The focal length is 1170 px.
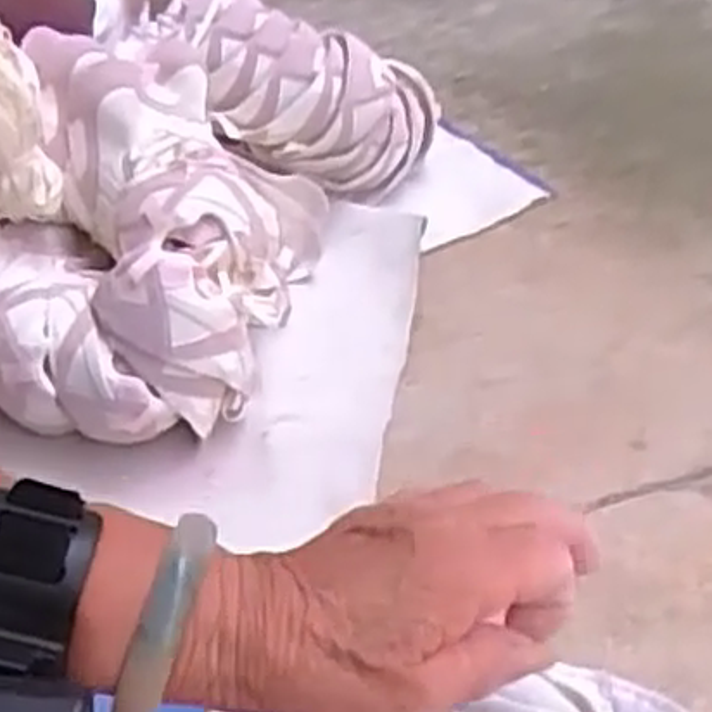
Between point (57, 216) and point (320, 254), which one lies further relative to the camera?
point (320, 254)

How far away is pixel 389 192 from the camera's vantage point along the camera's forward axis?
1497 mm

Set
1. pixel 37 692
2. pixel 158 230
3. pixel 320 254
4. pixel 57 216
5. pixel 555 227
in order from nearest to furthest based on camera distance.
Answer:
pixel 37 692 < pixel 158 230 < pixel 57 216 < pixel 320 254 < pixel 555 227

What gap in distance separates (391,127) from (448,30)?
0.520 meters

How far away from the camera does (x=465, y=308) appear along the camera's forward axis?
1.362m

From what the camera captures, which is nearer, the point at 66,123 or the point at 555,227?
the point at 66,123

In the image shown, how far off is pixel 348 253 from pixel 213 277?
0.293 m

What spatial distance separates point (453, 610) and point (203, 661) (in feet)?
0.242

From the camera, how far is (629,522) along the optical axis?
1.064 m

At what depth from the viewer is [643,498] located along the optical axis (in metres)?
1.097

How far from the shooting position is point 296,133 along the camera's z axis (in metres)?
1.366

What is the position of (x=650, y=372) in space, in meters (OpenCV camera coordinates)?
(0.306, 0.017, 1.257)

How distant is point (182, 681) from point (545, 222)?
122.6 centimetres

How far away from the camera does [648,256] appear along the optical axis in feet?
4.746

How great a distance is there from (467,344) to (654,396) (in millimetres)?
203

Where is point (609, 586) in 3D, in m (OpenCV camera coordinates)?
(0.207, 0.190, 0.983)

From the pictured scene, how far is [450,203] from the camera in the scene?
1.480m

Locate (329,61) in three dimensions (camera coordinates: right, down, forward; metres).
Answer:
(-0.032, -0.341, 1.366)

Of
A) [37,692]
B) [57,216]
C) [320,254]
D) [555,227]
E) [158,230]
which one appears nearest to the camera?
[37,692]

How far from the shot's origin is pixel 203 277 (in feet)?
3.466

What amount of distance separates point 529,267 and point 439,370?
258 mm

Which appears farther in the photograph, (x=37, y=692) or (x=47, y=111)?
(x=47, y=111)

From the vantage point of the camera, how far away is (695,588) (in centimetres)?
99.9
